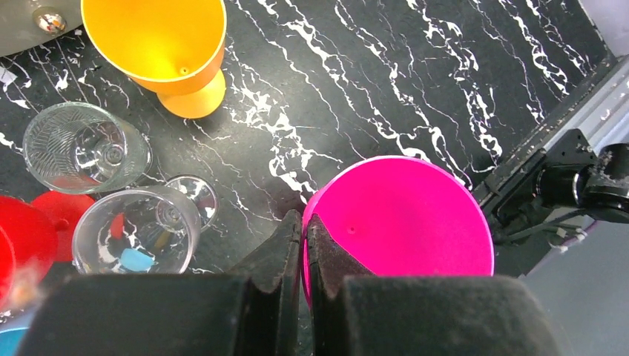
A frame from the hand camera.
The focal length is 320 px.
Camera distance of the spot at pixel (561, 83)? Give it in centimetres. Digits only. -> 48.9
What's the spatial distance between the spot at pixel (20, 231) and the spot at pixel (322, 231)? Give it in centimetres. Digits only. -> 19.0
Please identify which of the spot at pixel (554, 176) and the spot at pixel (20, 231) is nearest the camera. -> spot at pixel (20, 231)
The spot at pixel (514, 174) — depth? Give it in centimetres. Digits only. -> 46.3
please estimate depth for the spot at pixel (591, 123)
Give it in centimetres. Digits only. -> 50.3
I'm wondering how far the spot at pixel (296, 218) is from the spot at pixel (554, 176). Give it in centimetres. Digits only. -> 45.7
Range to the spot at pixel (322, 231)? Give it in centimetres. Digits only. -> 11.6
